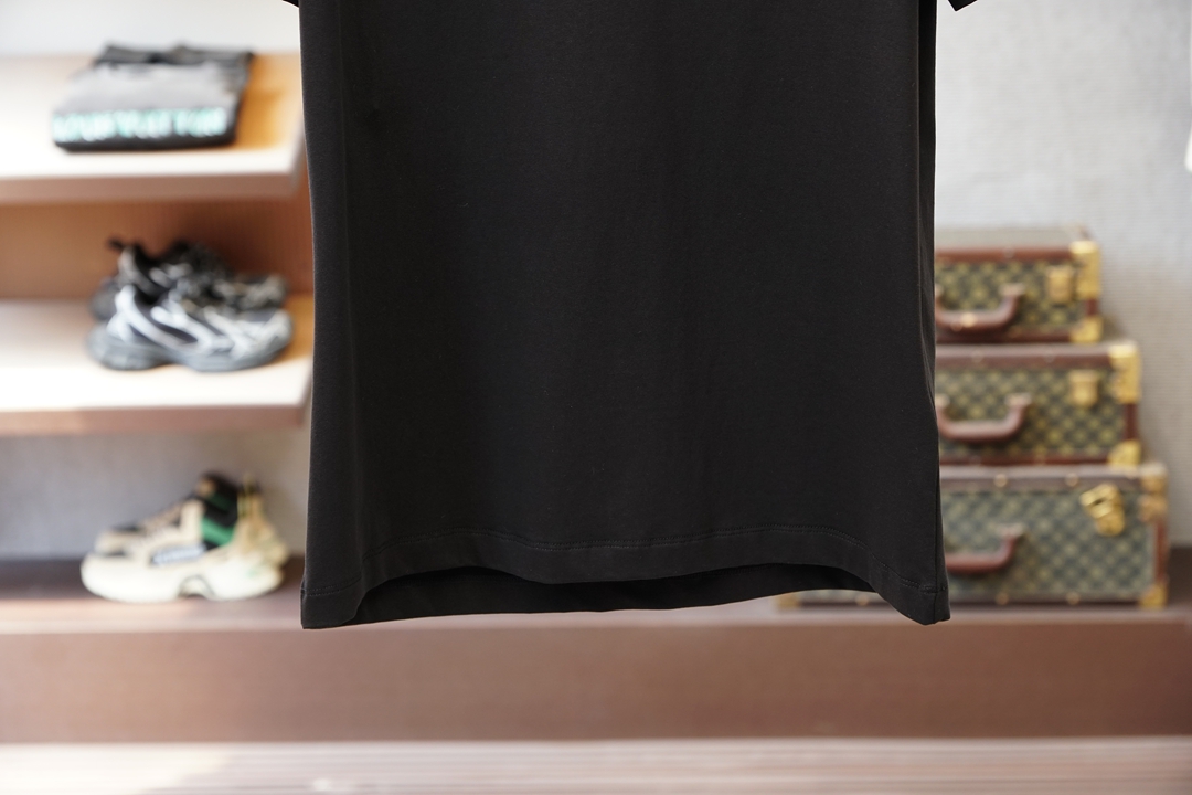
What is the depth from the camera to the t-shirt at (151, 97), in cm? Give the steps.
Opposite edges: (54, 107), (238, 107)
True size across the view ≈ 27.2 cm
Size in pixels = 238 - 54 = 184 px
Focal length ≈ 2710 px
Depth = focal length × true size / size in pixels = 2710 × 27.2 / 184 = 400.6 cm
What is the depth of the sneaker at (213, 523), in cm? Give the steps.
Opposite edges: (95, 539), (289, 552)
True size across the view ≈ 29.1 cm
Size in pixels = √((289 - 95)² + (552 - 539)²) = 194 px
Depth = focal length × true size / size in pixels = 2710 × 29.1 / 194 = 406.5 cm
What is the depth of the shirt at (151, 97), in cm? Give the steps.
Opposite edges: (56, 105), (239, 105)
True size across the view ≈ 27.0 cm
Size in pixels = 239 - 56 = 183 px
Depth = focal length × true size / size in pixels = 2710 × 27.0 / 183 = 399.8 cm
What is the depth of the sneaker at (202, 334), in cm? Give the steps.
Opposite edges: (90, 330), (292, 335)
True size across the view ≈ 30.2 cm
Size in pixels = √((292 - 90)² + (335 - 330)²) = 202 px
Depth = focal length × true size / size in pixels = 2710 × 30.2 / 202 = 405.2 cm
